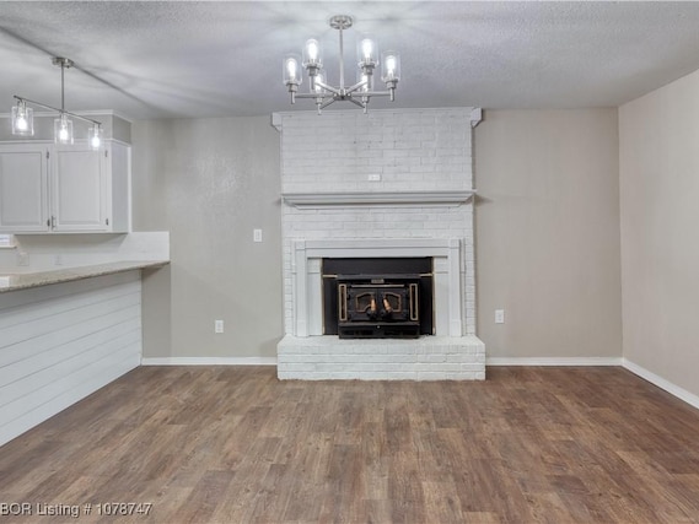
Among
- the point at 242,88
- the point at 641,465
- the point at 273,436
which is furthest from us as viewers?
the point at 242,88

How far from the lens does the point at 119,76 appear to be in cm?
313

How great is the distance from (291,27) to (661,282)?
3.20m

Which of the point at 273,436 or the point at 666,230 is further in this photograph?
the point at 666,230

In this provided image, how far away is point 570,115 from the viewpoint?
4.06m

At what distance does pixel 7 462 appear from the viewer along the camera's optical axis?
248cm

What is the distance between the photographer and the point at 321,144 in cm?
413

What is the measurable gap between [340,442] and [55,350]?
80.4 inches

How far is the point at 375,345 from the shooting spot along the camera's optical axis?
3.80 metres

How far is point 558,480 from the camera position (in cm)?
221

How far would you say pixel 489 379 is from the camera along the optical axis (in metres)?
3.75

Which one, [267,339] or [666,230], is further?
[267,339]

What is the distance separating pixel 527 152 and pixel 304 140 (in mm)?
1986

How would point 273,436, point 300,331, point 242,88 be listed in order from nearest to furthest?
point 273,436 → point 242,88 → point 300,331

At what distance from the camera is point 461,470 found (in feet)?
7.60

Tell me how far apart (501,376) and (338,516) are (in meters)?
2.31

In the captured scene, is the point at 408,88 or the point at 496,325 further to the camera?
the point at 496,325

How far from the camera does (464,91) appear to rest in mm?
3552

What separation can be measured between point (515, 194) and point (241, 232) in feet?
8.18

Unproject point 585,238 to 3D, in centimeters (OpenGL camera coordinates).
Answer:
(209, 21, -408)

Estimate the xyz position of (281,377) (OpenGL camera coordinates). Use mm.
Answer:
(-554, -947, -3808)

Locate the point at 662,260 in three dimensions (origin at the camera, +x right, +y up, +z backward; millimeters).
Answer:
(2372, 10, -3488)

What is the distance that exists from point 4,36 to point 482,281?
12.2 ft
